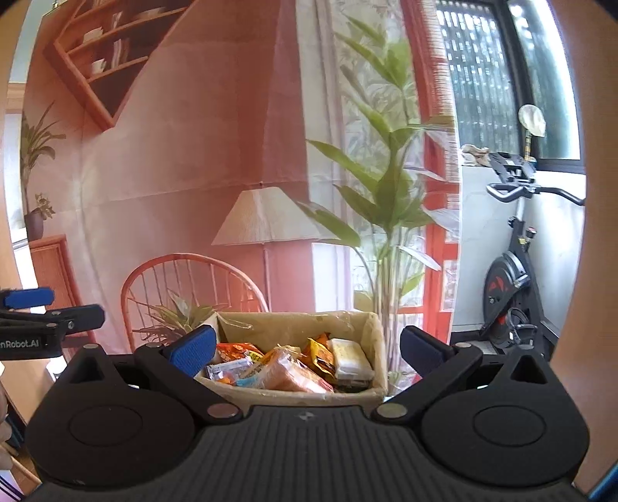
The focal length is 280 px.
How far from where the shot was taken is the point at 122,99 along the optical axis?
0.504 m

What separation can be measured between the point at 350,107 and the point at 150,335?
730 mm

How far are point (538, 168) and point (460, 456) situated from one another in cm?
180.5

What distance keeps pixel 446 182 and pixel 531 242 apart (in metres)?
0.951

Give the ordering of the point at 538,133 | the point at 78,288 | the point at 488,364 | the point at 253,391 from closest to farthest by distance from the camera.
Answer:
the point at 488,364, the point at 253,391, the point at 78,288, the point at 538,133

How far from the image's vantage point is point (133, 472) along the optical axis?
3.3 cm

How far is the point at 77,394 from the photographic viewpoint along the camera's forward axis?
4.9cm

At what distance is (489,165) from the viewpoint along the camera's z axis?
53.05 inches

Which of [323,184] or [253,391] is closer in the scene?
[253,391]

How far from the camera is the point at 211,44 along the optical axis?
1.620 ft

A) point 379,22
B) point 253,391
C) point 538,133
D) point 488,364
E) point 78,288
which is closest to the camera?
point 488,364

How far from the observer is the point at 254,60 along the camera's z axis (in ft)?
1.696

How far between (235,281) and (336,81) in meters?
0.499

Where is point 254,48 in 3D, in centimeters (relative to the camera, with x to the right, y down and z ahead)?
(-10.9, -45.2, 50.9)

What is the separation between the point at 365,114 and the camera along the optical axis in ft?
1.865

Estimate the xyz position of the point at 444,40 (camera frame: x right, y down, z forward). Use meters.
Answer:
(0.918, -1.408, 1.330)

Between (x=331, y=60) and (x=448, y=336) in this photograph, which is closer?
(x=331, y=60)

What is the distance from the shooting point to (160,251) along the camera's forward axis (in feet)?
1.986

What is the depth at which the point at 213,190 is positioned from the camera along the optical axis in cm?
58.3

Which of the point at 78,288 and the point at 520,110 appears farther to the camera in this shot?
the point at 520,110

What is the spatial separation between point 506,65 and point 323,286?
74.72 inches

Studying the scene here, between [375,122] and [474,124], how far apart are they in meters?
1.383

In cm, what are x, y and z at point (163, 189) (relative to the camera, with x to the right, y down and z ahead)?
(-30.9, -14.6, 57.1)
